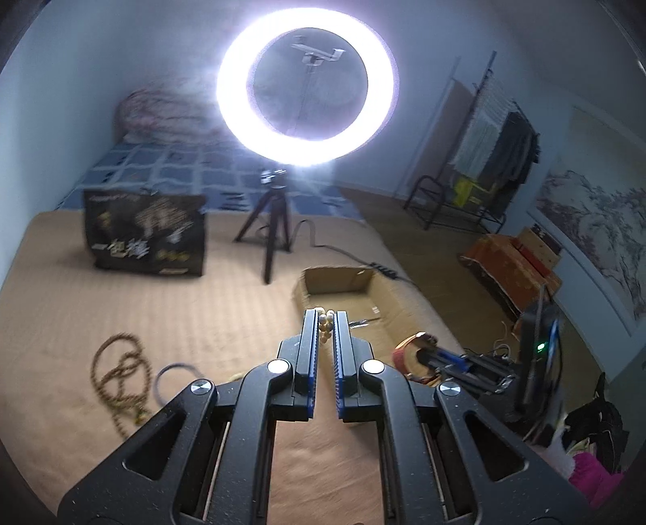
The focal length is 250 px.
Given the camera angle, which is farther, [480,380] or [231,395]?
[480,380]

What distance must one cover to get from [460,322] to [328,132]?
1122 mm

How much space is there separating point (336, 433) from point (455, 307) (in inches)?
44.66

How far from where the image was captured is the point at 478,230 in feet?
8.343

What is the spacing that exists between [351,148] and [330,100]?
0.087 meters

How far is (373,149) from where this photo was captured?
185.8 cm

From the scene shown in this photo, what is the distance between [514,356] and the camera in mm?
982

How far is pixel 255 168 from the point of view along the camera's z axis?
0.904 meters

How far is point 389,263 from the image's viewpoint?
655 millimetres

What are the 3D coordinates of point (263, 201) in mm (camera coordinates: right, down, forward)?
(-111, -96, 437)

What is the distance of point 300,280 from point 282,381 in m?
0.318

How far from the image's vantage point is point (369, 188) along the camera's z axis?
6.920 feet

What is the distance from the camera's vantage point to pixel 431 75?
1.502 metres

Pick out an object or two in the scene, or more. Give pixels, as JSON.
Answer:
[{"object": "necklace", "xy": [325, 321]}, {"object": "box", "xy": [311, 291]}]

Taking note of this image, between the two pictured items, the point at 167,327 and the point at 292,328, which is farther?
the point at 292,328

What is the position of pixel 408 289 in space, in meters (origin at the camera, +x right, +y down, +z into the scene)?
(0.207, 0.085, 0.583)

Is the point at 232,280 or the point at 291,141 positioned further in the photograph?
the point at 232,280

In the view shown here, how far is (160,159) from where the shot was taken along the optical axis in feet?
2.349
